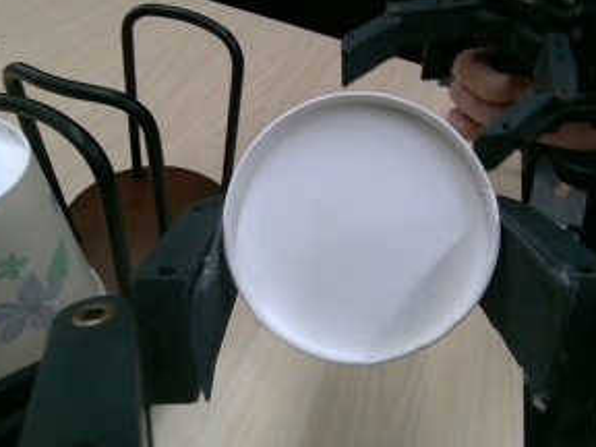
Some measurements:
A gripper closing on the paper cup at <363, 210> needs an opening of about 5.1 centimetres.
